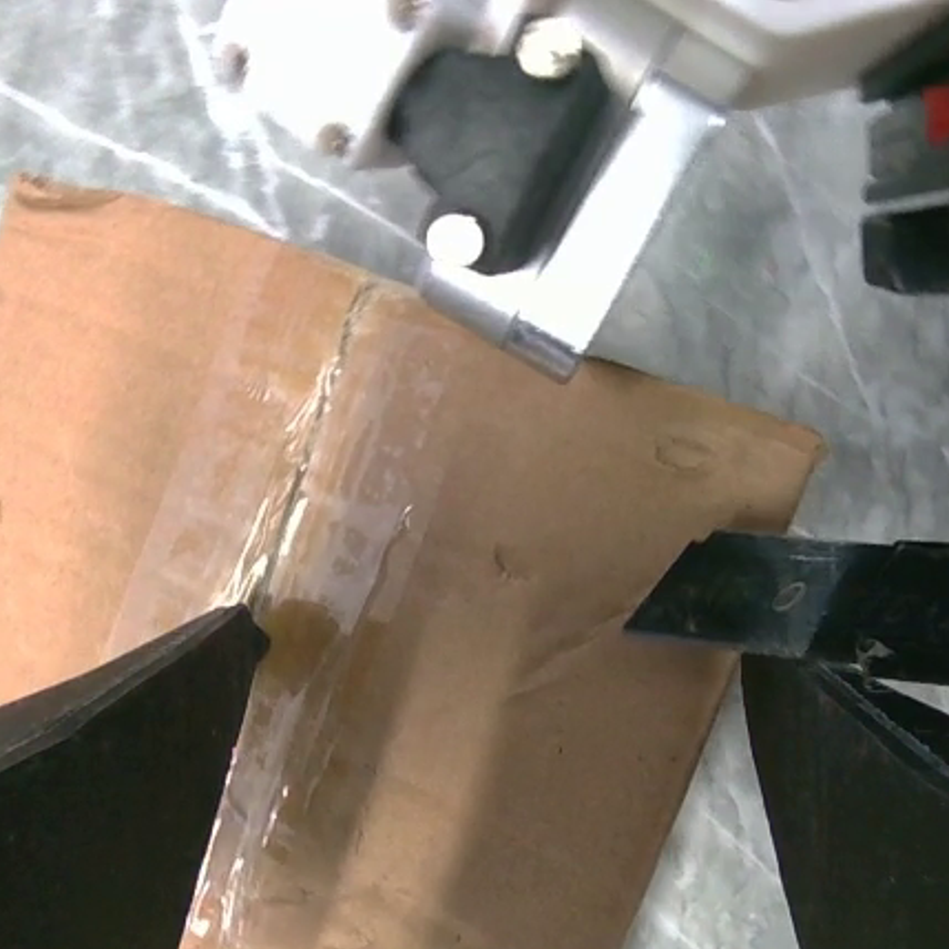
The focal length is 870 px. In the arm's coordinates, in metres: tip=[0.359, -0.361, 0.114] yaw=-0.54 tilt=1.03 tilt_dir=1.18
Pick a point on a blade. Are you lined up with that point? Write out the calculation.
Blade: pixel (877, 609)
Spot straight below the gripper: (493, 634)
Gap right in the picture ~ 0.059 m
Gap up in the picture ~ 0.003 m
Picture right, in the arm's axes = (cos(yaw), sin(yaw)) = (cos(-0.54), sin(-0.54)) = (0.858, -0.514)
Picture up, in the arm's axes = (-sin(yaw), cos(yaw)) = (0.514, 0.858)
Move = gap right * picture right + gap up * picture up = 0.059 * (0.858, -0.514) + 0.003 * (0.514, 0.858) = (0.052, -0.028) m
Goal = tip + move = (0.359, -0.361) + (0.052, -0.028) = (0.411, -0.389) m
Distance to move = sqrt(0.052**2 + (-0.028)**2) = 0.059 m
Lined up (within 0.02 m)? 0.059 >= 0.02, so no
